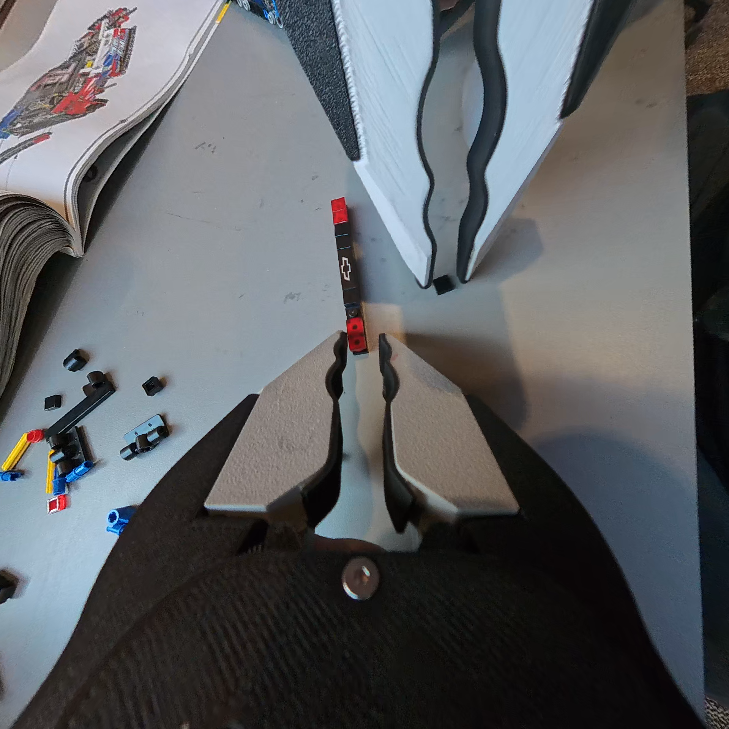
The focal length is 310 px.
(1) How far off is the open instruction booklet seen at (79, 98) from whoever took this picture?
Solution: Somewhere near 9.3 inches.
(2) Say the depth of the grey table seen at (197, 276).
Solution: Around 7.4 inches.
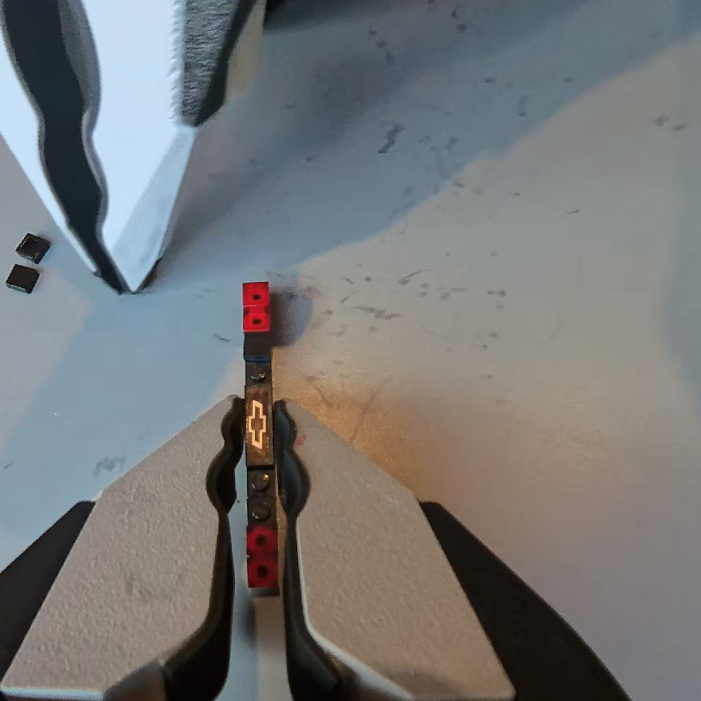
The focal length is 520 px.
(3) How far off is the long thin black Lego strip seen at (259, 431) from whoever took this picture?
Solution: Somewhere near 5.5 inches.
(4) Say the depth of the point at (489, 13).
Solution: Around 8.7 inches.
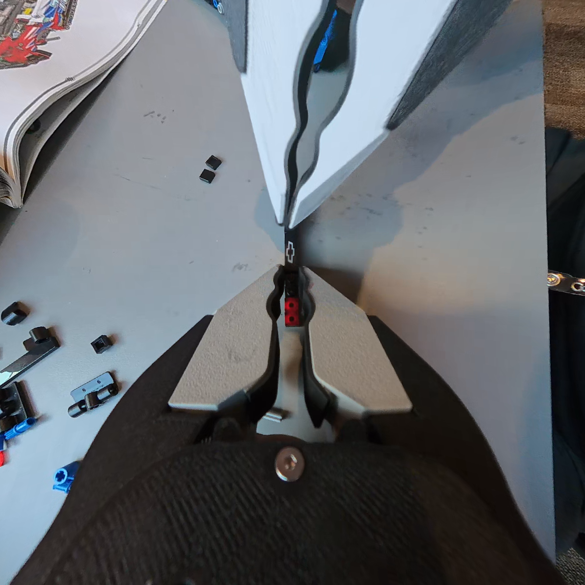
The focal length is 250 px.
(5) How far off is the grey table seen at (158, 246) from whoever took this picture?
Solution: Somewhere near 6.4 inches.
(6) Say the depth of the small outlined bowtie emblem seen at (290, 252).
Solution: Around 5.8 inches.
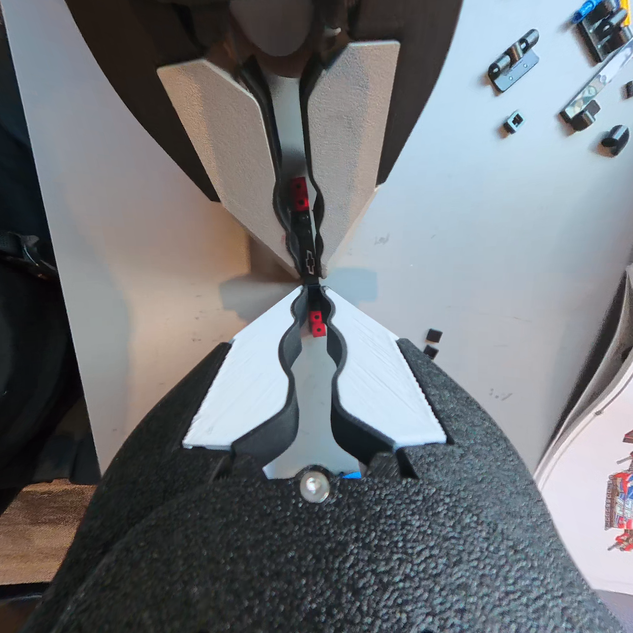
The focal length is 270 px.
(7) How far off is the point at (262, 193) from whoever took this picture?
Solution: Somewhere near 3.9 inches.
(8) Say the depth of the point at (359, 274).
Solution: Around 6.4 inches.
